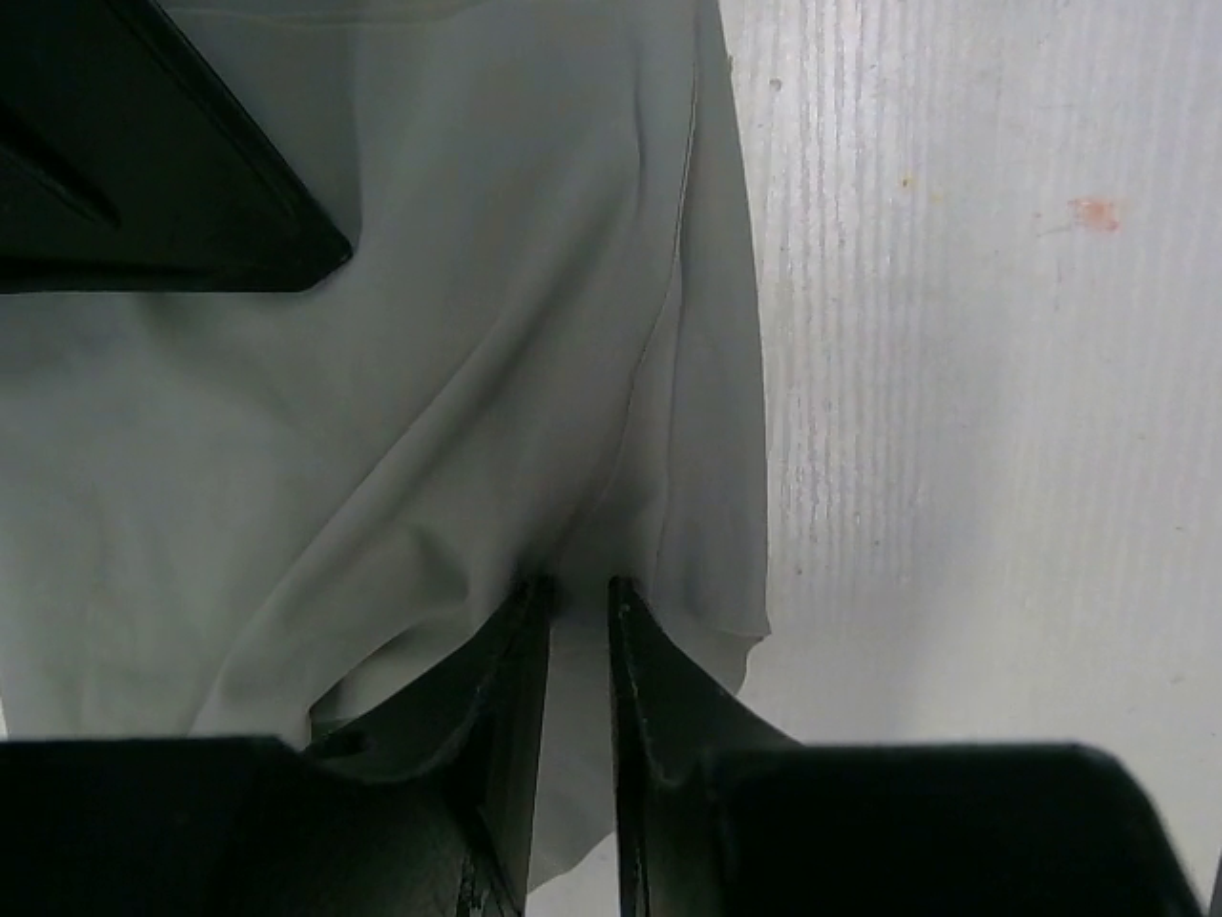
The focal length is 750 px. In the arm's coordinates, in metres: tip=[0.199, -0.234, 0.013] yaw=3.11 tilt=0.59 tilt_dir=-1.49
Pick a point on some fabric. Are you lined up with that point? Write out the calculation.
Fabric: pixel (273, 501)
Spot straight below the gripper: (583, 583)
Offset right in the image ≈ -0.061 m
Offset up in the image ≈ 0.016 m
Image right, in the arm's axes = (cos(yaw), sin(yaw)) = (cos(3.11), sin(3.11)) = (-1.000, 0.032)
Image up, in the arm's axes = (-sin(yaw), cos(yaw)) = (-0.032, -1.000)
Move = offset right * image right + offset up * image up = -0.061 * (-1.000, 0.032) + 0.016 * (-0.032, -1.000) = (0.060, -0.018) m
Target = tip + move = (0.199, -0.234) + (0.060, -0.018) = (0.259, -0.252) m
Distance to move = sqrt(0.060^2 + (-0.018)^2) = 0.063 m
Lined up (within 0.02 m)? 0.063 >= 0.02, so no
